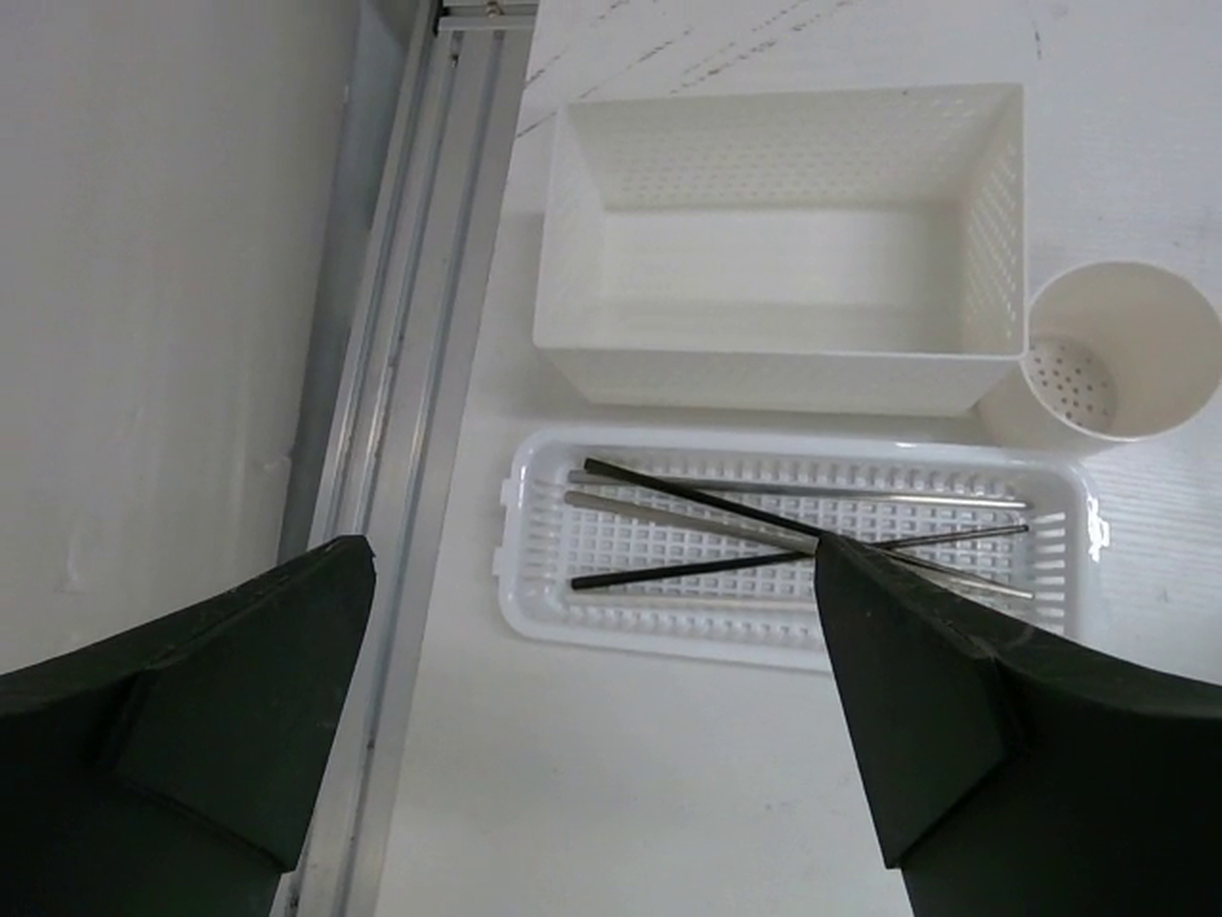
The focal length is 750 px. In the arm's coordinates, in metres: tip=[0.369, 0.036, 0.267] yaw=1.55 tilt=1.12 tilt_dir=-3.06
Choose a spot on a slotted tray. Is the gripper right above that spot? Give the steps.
Slotted tray: pixel (745, 616)
Spot straight below the gripper: (698, 601)
Offset right in the image ≈ 0.024 m
Offset up in the image ≈ -0.007 m
Image right, in the arm's axes = (cos(yaw), sin(yaw)) = (cos(1.55), sin(1.55)) = (0.021, 1.000)
Image up, in the arm's axes = (-sin(yaw), cos(yaw)) = (-1.000, 0.021)
Move = offset right × image right + offset up × image up = 0.024 × (0.021, 1.000) + (-0.007) × (-1.000, 0.021) = (0.008, 0.024) m
New position = tip + move = (0.369, 0.036) + (0.008, 0.024) = (0.377, 0.060) m
Length of the move = √(0.008² + 0.024²) = 0.025 m
Lined up (within 0.02 m)? 0.025 ≥ 0.02, so no
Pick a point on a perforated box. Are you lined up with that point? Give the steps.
Perforated box: pixel (795, 249)
Spot straight below the gripper: (698, 601)
Offset right in the image ≈ 0.059 m
Offset up in the image ≈ 0.188 m
Image right, in the arm's axes = (cos(yaw), sin(yaw)) = (cos(1.55), sin(1.55)) = (0.021, 1.000)
Image up, in the arm's axes = (-sin(yaw), cos(yaw)) = (-1.000, 0.021)
Move = offset right × image right + offset up × image up = 0.059 × (0.021, 1.000) + 0.188 × (-1.000, 0.021) = (-0.187, 0.063) m
New position = tip + move = (0.369, 0.036) + (-0.187, 0.063) = (0.182, 0.099) m
Length of the move = √((-0.187)² + 0.063²) = 0.197 m
Lined up (within 0.02 m)? 0.197 ≥ 0.02, so no
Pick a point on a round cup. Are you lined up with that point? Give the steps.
Round cup: pixel (1121, 363)
Spot straight below the gripper: (698, 601)
Offset right in the image ≈ 0.208 m
Offset up in the image ≈ 0.108 m
Image right, in the arm's axes = (cos(yaw), sin(yaw)) = (cos(1.55), sin(1.55)) = (0.021, 1.000)
Image up, in the arm's axes = (-sin(yaw), cos(yaw)) = (-1.000, 0.021)
Move = offset right × image right + offset up × image up = 0.208 × (0.021, 1.000) + 0.108 × (-1.000, 0.021) = (-0.104, 0.210) m
New position = tip + move = (0.369, 0.036) + (-0.104, 0.210) = (0.265, 0.246) m
Length of the move = √((-0.104)² + 0.210²) = 0.234 m
Lined up (within 0.02 m)? 0.234 ≥ 0.02, so no
